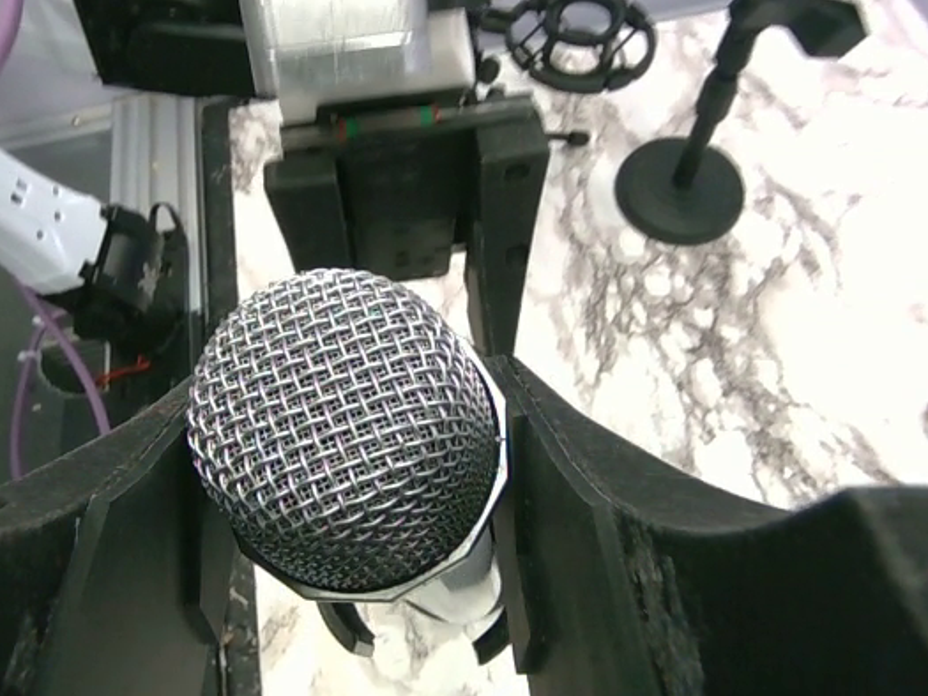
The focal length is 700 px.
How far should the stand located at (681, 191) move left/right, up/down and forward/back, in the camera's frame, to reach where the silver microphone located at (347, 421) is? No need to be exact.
left 253 millimetres, down 94 millimetres, back 514 millimetres
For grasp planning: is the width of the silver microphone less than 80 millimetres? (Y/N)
Y
